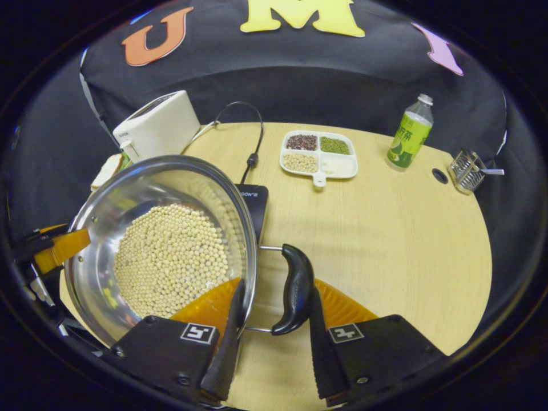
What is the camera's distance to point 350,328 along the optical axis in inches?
2.47

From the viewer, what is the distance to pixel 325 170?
333mm

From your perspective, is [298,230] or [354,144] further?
[354,144]

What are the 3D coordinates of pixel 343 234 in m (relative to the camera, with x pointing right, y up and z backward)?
(0.109, -0.051, -0.269)

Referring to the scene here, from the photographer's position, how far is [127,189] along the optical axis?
0.197 meters

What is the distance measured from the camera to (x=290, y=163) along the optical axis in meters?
0.345

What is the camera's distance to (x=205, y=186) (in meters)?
0.192

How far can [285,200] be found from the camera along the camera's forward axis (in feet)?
1.032

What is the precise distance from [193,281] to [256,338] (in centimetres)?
12.7

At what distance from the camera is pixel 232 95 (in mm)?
468

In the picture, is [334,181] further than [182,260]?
Yes

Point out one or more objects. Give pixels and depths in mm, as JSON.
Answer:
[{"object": "table", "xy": [389, 240], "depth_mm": 253}]

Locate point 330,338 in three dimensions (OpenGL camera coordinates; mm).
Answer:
(26, -68, -59)

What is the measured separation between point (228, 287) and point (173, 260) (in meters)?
0.111

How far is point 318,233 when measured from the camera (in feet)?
0.897

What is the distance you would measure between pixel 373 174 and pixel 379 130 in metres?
0.316

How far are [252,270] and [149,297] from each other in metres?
0.159

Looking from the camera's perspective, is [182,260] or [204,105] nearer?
[182,260]
